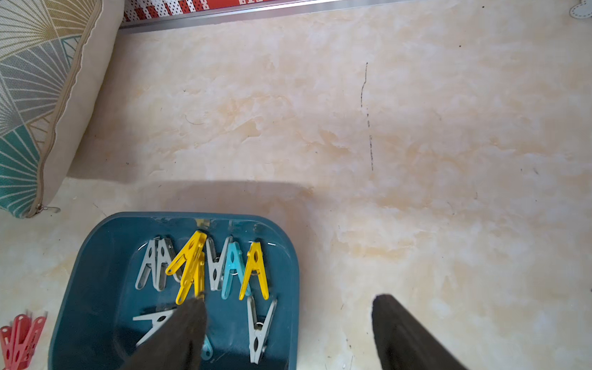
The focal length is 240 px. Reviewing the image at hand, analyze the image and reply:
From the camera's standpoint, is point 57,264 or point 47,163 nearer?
point 47,163

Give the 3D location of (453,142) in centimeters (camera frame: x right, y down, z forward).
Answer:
(17.9, -4.5, 28.0)

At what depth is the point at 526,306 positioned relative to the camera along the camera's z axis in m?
0.22

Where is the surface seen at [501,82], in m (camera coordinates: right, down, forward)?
(0.242, -0.113, 0.292)

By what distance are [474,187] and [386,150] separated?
9.5 cm

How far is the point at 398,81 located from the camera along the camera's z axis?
318 mm

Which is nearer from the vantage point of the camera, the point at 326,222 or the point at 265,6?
the point at 326,222

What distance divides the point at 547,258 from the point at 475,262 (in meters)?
0.06

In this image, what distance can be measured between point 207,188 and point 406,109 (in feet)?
0.91

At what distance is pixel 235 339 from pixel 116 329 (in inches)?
6.09

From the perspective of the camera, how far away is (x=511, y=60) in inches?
11.73

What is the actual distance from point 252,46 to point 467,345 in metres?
0.45

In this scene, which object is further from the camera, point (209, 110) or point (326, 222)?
point (209, 110)

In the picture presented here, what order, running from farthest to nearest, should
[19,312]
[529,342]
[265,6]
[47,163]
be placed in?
1. [265,6]
2. [19,312]
3. [47,163]
4. [529,342]

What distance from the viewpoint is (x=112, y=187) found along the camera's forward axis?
0.35 m

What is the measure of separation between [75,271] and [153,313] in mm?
92

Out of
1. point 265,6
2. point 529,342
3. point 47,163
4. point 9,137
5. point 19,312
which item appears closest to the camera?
point 529,342

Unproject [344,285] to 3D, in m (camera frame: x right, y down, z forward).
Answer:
(0.049, 0.097, 0.250)

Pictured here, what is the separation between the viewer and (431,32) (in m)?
0.33

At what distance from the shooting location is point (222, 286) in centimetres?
26.1

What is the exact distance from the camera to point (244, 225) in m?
0.24

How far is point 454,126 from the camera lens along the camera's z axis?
285 mm

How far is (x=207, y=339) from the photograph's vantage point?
253 mm
